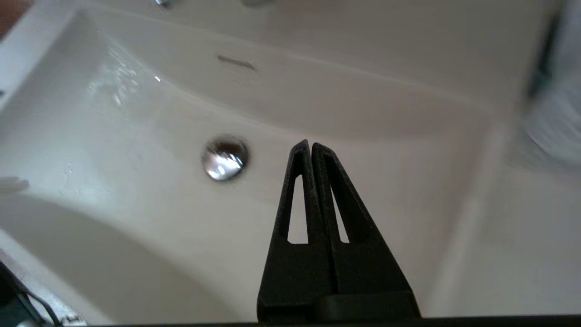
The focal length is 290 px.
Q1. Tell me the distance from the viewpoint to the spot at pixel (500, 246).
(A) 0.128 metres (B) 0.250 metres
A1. (B) 0.250 metres

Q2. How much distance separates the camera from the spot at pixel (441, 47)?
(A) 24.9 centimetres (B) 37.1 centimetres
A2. (A) 24.9 centimetres

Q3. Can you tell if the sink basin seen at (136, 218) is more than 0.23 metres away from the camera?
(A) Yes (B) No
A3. (A) Yes

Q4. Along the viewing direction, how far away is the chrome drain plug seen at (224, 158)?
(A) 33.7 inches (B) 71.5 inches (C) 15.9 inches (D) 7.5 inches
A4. (C) 15.9 inches

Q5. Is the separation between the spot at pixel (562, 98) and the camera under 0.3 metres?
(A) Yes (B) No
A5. (A) Yes

